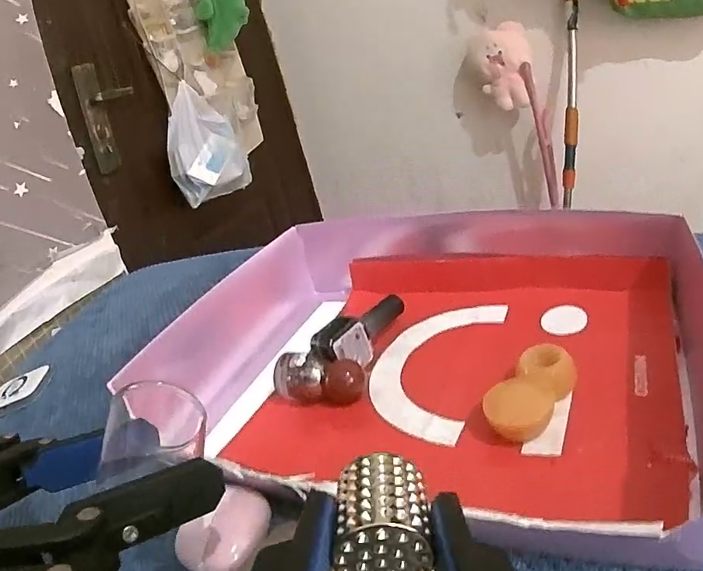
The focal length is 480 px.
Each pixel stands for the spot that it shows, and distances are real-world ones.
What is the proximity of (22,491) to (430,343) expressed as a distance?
0.263 meters

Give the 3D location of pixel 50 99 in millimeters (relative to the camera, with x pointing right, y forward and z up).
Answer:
(-560, 728, 382)

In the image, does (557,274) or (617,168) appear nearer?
(557,274)

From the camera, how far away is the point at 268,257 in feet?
1.280

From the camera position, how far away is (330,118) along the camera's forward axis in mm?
1503

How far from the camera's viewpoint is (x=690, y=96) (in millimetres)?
981

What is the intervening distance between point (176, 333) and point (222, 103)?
1043mm

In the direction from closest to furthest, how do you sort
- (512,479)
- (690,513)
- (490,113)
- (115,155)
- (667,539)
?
(667,539) < (690,513) < (512,479) < (115,155) < (490,113)

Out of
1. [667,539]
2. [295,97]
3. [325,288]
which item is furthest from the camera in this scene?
[295,97]

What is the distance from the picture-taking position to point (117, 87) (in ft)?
3.045

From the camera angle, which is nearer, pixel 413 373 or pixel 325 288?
pixel 413 373

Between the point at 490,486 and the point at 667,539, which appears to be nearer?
the point at 667,539

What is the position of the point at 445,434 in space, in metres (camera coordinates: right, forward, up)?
(0.051, 0.243, -0.079)

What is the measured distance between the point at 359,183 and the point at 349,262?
1.215 metres

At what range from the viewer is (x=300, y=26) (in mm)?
1369

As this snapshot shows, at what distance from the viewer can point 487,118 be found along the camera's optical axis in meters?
1.299

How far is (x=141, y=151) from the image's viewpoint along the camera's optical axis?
3.279ft

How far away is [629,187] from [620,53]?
15.51 inches

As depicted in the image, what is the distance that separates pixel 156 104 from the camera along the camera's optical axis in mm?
1035

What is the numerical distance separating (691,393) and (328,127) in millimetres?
1460

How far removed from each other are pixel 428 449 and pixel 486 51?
46.19 inches

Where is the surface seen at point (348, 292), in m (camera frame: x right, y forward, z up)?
(-0.003, 0.430, -0.006)

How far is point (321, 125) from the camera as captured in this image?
152.9 cm
